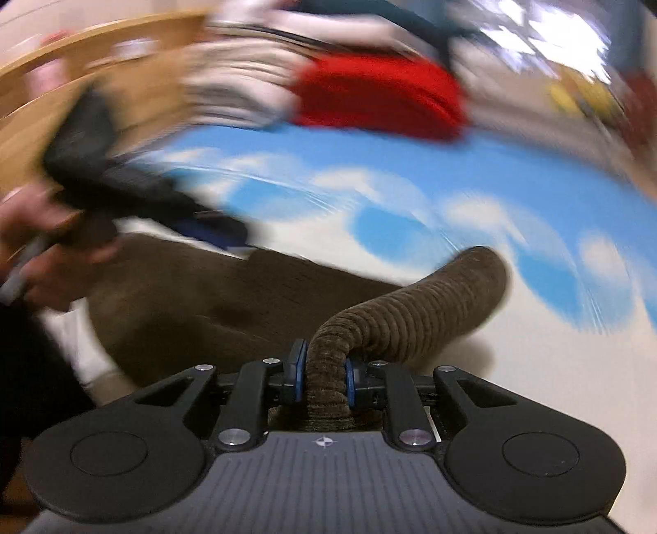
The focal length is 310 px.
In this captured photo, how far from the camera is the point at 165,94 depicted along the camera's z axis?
1074 mm

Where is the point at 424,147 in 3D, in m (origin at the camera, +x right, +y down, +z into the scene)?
(0.287, -0.386, 0.834)

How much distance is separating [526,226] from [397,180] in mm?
305

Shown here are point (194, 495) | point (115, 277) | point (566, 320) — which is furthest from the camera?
point (115, 277)

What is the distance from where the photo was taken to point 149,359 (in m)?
0.317

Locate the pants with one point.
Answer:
(410,311)

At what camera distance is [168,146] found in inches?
41.54

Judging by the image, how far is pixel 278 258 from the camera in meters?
0.385

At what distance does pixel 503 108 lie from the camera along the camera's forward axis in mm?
1036

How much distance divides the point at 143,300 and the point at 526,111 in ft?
4.844

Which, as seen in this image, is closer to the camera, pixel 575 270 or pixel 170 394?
pixel 170 394

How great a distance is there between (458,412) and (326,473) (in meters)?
0.038

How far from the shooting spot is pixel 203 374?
0.275 ft

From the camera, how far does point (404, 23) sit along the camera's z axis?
2.570 ft

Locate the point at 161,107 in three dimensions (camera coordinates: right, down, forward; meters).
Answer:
(-0.760, -0.769, 1.089)

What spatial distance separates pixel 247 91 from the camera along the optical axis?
38.12 inches

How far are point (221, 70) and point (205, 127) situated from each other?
0.952ft

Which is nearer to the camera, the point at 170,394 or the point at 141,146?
the point at 170,394
